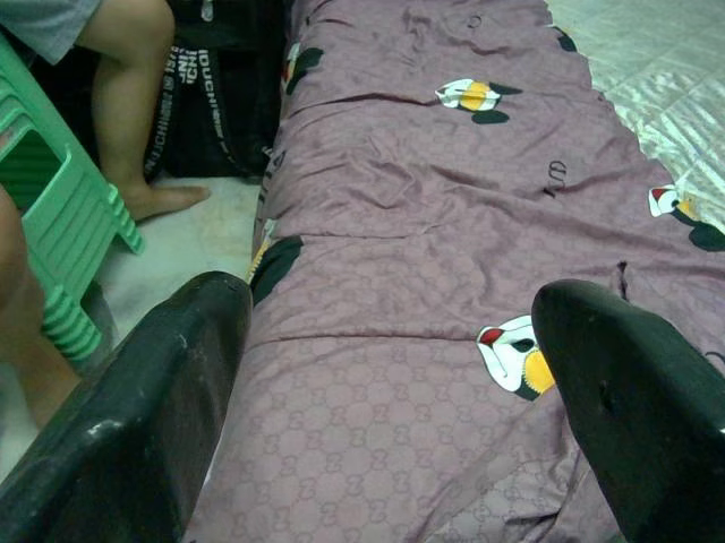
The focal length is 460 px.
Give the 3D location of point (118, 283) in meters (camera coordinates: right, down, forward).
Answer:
(-0.532, 0.024, 0.972)

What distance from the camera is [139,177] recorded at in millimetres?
984

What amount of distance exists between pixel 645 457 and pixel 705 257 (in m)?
0.54

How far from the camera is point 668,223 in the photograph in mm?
534

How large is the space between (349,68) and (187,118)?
0.50 metres

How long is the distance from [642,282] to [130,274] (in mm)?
956

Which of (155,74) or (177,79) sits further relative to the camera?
(177,79)

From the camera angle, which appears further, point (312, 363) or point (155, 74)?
point (155, 74)

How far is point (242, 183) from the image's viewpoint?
3.902ft

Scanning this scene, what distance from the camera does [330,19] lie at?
0.88 metres

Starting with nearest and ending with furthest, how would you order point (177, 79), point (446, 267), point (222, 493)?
1. point (222, 493)
2. point (446, 267)
3. point (177, 79)

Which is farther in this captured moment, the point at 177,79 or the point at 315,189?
the point at 177,79

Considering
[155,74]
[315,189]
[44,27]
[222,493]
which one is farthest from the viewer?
[155,74]

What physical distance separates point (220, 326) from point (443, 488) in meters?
0.30

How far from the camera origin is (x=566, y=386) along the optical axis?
0.09 metres

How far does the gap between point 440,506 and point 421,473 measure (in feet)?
0.09

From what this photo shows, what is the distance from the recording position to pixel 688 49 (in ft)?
3.01

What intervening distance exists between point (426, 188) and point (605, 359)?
502 millimetres

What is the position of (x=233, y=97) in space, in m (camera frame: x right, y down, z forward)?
(-0.312, -0.406, 1.061)

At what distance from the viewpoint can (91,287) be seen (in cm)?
94.6

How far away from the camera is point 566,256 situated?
19.57 inches

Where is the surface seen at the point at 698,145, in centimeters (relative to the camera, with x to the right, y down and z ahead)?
(49.8, -19.2, 68.8)

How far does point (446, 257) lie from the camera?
481 millimetres
